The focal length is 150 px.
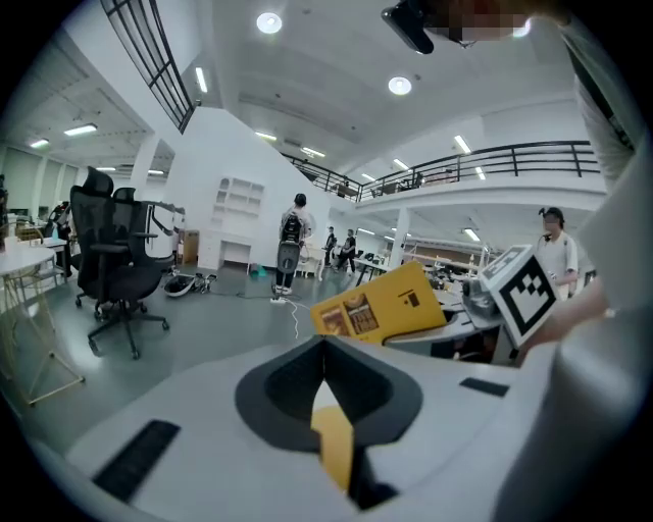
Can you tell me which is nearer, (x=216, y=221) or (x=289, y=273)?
(x=289, y=273)

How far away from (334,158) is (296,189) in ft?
18.499

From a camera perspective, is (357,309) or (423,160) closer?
(357,309)

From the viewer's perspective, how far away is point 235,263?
330.4 centimetres

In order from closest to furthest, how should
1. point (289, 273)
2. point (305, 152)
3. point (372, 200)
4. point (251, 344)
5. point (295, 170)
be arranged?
point (251, 344)
point (289, 273)
point (295, 170)
point (372, 200)
point (305, 152)

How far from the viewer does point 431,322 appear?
14.4 cm

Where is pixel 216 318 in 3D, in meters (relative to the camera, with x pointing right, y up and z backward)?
(-1.055, -0.554, -1.245)

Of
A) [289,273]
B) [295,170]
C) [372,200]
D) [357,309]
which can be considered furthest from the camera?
[372,200]

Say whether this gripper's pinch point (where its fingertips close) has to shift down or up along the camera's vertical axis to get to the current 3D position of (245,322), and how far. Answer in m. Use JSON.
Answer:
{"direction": "down", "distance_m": 0.550}

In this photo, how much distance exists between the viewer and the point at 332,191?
5938mm

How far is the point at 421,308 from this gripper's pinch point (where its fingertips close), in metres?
0.106

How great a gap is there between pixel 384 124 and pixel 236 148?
5.171 metres

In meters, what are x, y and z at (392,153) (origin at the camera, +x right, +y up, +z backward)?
(2.848, 4.703, -5.618)

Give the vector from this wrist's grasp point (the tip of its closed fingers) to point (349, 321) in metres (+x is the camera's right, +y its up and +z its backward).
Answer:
(0.020, -0.023, -0.075)

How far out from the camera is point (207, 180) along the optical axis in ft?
8.202

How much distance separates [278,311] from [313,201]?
9.507ft

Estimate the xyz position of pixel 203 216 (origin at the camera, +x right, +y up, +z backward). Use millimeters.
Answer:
(-2529, 914, -2605)

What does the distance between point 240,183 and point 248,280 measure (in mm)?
2071

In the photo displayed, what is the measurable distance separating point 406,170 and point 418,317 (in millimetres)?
5390

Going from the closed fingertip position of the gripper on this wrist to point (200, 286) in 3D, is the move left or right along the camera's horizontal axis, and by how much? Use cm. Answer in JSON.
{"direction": "left", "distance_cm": 161.2}

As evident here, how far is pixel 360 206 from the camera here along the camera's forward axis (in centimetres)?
557.9

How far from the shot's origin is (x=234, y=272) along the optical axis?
8.833 feet

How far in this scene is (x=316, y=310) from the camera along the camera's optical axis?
7.91 inches

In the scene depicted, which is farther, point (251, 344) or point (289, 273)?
point (289, 273)

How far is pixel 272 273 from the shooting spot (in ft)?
10.957

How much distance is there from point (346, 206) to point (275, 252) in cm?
352.7

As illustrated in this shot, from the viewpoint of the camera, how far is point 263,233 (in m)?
3.270
